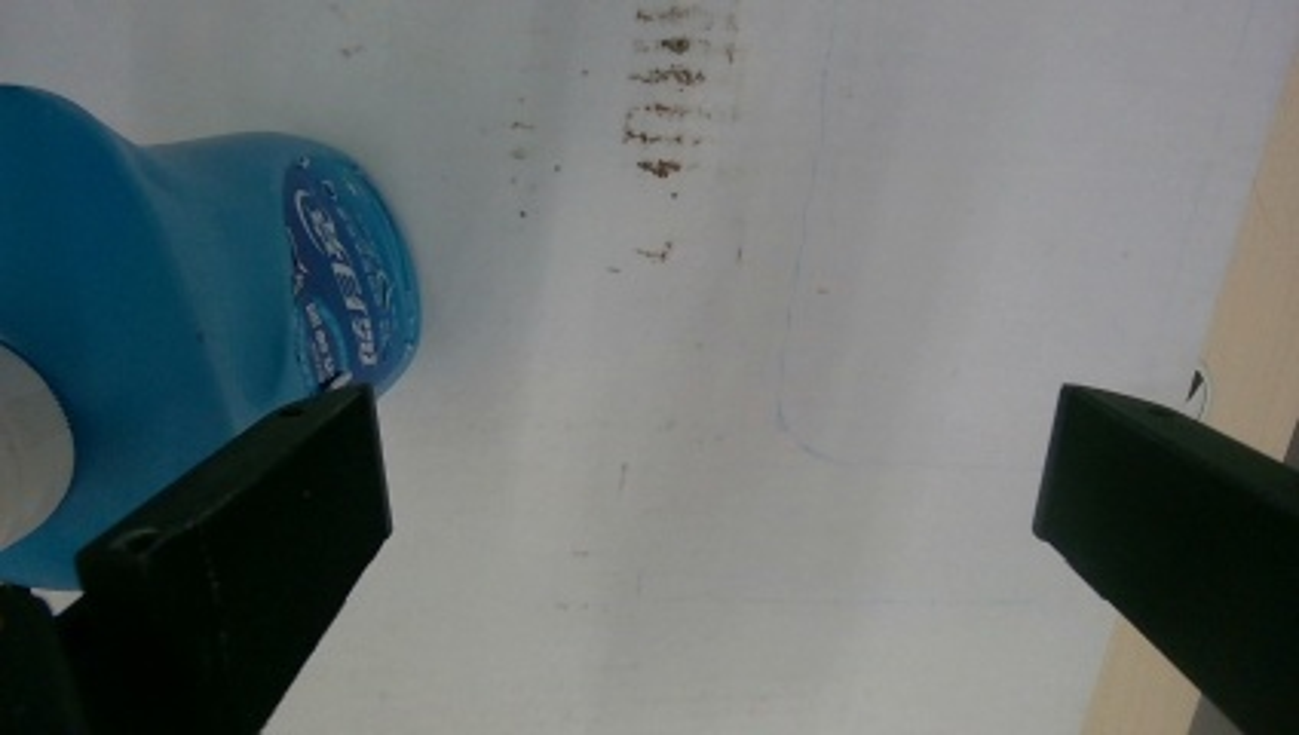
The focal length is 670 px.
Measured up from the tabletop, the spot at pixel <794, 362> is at 0 mm.
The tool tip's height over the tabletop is 163 mm.
